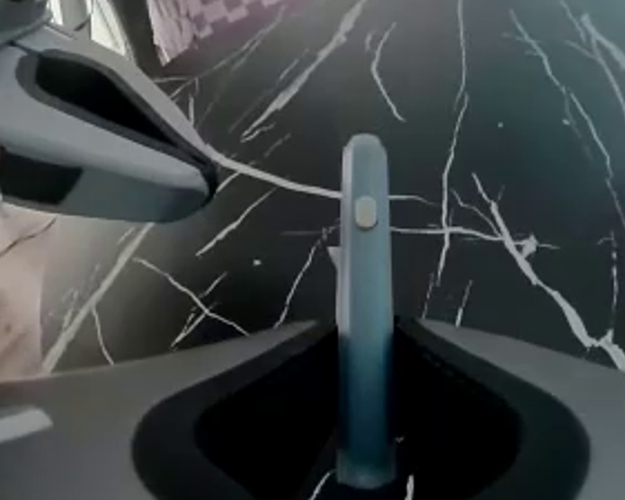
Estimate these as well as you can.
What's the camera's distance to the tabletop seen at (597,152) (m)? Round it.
0.18
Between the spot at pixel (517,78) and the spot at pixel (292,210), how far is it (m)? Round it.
0.23
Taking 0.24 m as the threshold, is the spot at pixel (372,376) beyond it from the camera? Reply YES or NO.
NO
